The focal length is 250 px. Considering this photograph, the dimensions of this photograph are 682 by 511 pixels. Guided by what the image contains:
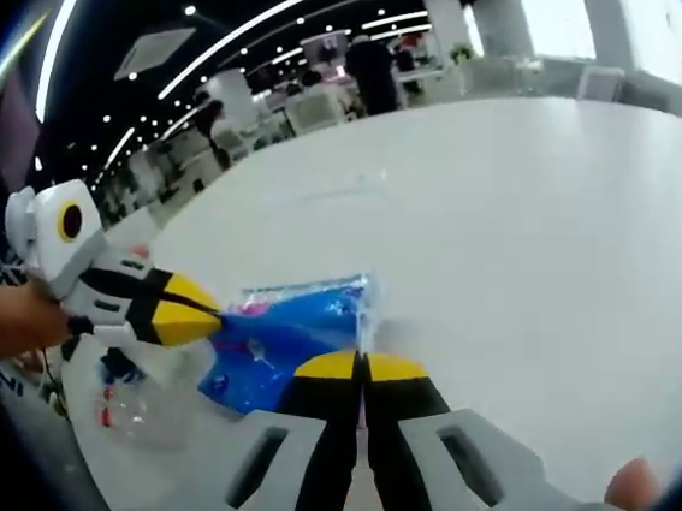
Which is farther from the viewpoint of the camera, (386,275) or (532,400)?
(386,275)

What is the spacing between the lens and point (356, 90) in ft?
8.11

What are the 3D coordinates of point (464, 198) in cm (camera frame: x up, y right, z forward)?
(6.5, 14.4, 26.9)

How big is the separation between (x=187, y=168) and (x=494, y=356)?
17.600 feet

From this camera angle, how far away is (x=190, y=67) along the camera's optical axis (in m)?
3.24

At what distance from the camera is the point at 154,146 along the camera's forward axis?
382.5 centimetres

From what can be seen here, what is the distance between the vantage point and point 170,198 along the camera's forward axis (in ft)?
13.81

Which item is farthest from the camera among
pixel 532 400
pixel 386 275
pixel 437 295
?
pixel 386 275

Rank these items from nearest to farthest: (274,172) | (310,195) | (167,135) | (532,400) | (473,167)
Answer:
(532,400) < (473,167) < (310,195) < (274,172) < (167,135)

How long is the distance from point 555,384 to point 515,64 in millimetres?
2421

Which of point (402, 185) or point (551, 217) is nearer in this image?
point (551, 217)

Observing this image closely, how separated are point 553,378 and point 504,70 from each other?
2405 millimetres

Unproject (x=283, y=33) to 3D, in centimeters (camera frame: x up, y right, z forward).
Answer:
(449.7, -130.0, 364.2)

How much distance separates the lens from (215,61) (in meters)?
3.69

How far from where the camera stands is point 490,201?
9.79 inches

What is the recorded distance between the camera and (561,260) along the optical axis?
0.510ft

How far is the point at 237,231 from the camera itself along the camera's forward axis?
1.382 feet

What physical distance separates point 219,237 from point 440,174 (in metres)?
0.39

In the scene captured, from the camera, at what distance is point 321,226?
0.33 m

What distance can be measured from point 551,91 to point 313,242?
232.2 cm

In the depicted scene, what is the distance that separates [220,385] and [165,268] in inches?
15.50

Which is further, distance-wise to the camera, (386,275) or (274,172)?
(274,172)

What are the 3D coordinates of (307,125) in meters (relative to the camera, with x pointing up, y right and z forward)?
(1.306, -0.359, 2.336)
